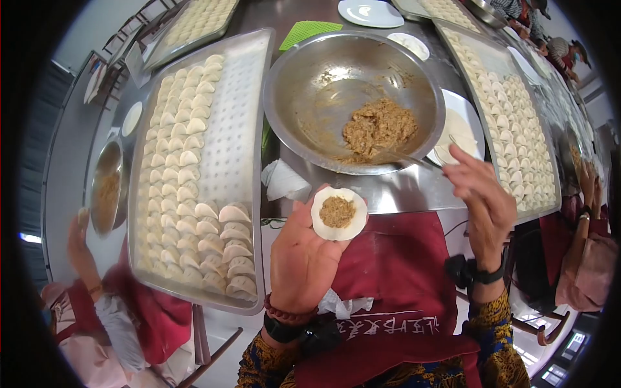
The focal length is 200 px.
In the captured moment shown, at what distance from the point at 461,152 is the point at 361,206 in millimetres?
145

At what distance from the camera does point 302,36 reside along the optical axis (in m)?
0.378

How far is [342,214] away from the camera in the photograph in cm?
25.1

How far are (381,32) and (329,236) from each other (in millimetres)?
534

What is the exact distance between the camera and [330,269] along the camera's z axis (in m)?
0.223

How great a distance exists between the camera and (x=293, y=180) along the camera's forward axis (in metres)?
0.317

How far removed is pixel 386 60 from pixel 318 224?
332mm

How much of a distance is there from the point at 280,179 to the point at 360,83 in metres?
0.252

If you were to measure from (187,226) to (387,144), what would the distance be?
1.278 ft

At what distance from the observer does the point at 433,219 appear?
41.5 cm

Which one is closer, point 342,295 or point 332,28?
point 342,295

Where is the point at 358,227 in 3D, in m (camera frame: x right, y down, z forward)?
(0.045, 0.039, 0.237)

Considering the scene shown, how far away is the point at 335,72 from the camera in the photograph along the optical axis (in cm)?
35.1

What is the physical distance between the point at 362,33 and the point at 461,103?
0.851 feet

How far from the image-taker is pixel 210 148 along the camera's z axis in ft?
1.143

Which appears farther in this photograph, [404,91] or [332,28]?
[332,28]

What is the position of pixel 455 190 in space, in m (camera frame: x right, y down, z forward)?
(0.139, -0.005, 0.171)

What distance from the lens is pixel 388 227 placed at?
0.423 meters

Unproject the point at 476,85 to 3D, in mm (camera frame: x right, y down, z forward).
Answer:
(394, -278, 327)

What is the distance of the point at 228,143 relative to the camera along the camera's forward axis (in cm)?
34.4
